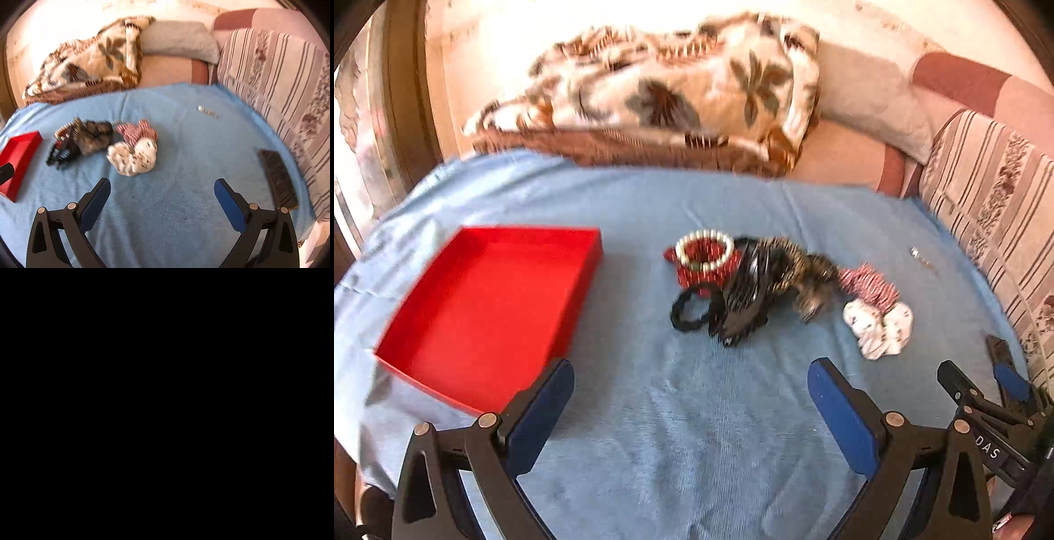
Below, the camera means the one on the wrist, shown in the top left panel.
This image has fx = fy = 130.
Query: What's the range from the camera to the white cherry-print scrunchie at (134, 159)? In inches, please. Roughly is fine. Answer in JSON.
Result: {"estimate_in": 8}
Query: Can you tell how far the surface at (145, 168) is from the camera? In inches, please. Roughly is fine. Answer in JSON.
Result: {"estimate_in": 8}
Query: Tell me the distance from the viewpoint to the surface at (137, 99). In inches, please. Roughly is fine. Answer in JSON.
Result: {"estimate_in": 17}
Query: Farther one, the surface at (182, 61) or the surface at (242, 121)? Answer in JSON.
Result: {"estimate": "surface at (182, 61)"}
Query: Next, the distance between the white cherry-print scrunchie at (134, 159) and the surface at (137, 99). In inches, please. Roughly is fine. Answer in JSON.
Result: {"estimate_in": 12}
